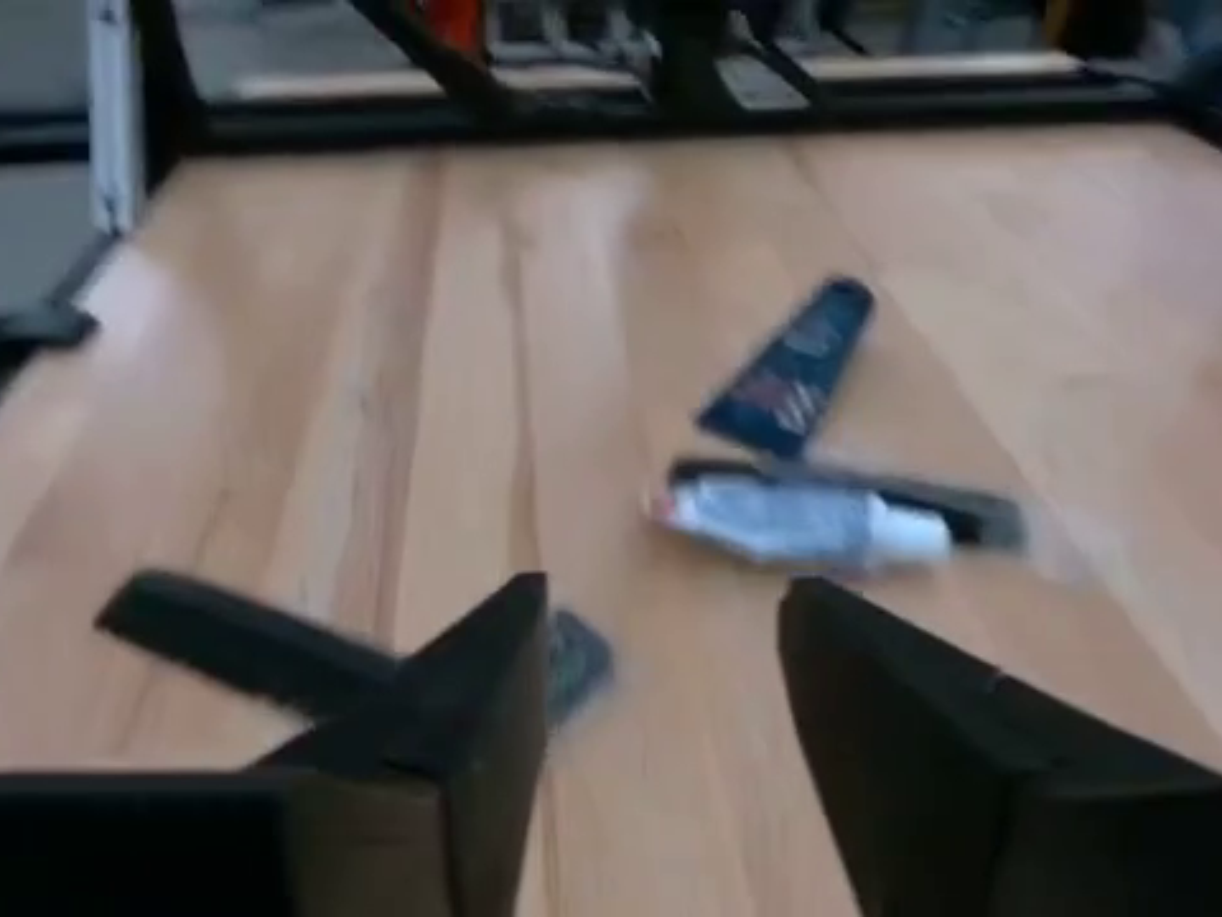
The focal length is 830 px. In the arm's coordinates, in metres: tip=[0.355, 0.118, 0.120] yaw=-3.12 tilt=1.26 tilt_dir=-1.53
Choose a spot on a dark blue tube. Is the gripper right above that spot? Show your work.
Dark blue tube: pixel (790, 365)
Going straight down, the gripper lands: below the picture
Offset right in the picture ≈ 0.073 m
Offset up in the picture ≈ 0.234 m
Picture right, in the arm's axes = (cos(yaw), sin(yaw)) = (cos(-3.12), sin(-3.12)) = (-1.000, -0.022)
Picture up, in the arm's axes = (-sin(yaw), cos(yaw)) = (0.022, -1.000)
Move = offset right × picture right + offset up × picture up = 0.073 × (-1.000, -0.022) + 0.234 × (0.022, -1.000) = (-0.068, -0.236) m
New position = tip + move = (0.355, 0.118) + (-0.068, -0.236) = (0.287, -0.118) m
Distance to move = √((-0.068)² + (-0.236)²) = 0.246 m
Lined up (within 0.02 m)? 0.246 ≥ 0.02, so no
